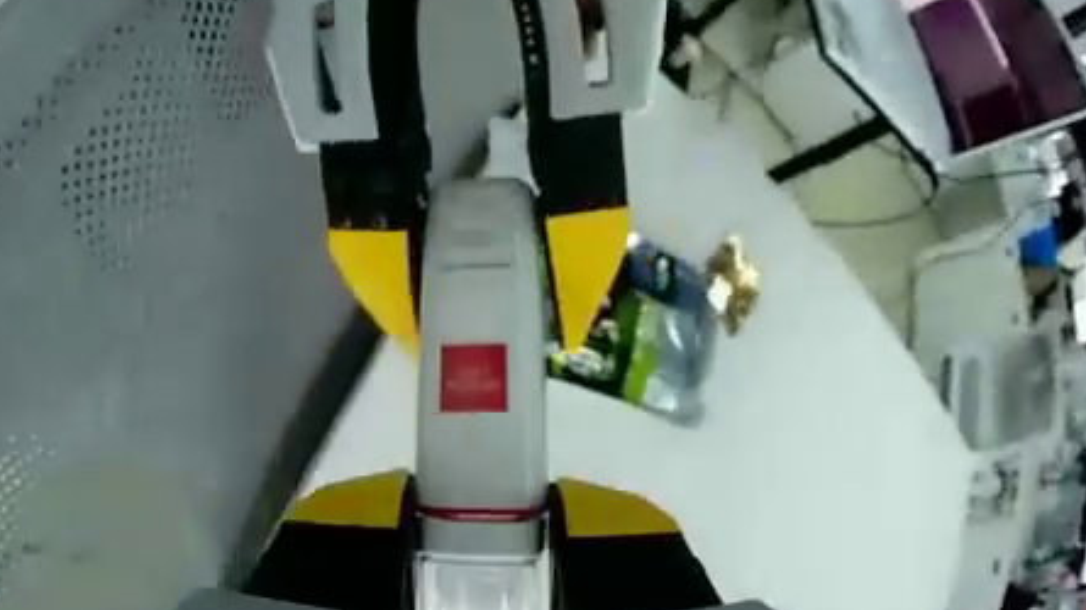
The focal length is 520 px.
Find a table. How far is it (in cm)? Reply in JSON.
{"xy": [818, 484], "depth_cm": 37.4}
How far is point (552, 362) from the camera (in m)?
0.29
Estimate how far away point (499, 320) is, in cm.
11.5
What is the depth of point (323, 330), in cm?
25.0
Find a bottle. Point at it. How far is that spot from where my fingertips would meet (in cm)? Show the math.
Where the fingertips would meet: at (525, 452), depth ~ 12.8 cm
Bottle: at (479, 364), depth ~ 11.1 cm
Ahead = object depth - fingertip depth = 11.1 - 12.8 = -1.7 cm
Right of the fingertips ~ -1.2 cm
Down from the fingertips ~ -2.8 cm
Straight-line distance = sqrt(ahead**2 + right**2 + down**2) = sqrt((-1.7)**2 + (-1.2)**2 + (-2.8)**2) = 3.5 cm
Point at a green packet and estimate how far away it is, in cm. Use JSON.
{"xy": [647, 340], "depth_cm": 32.3}
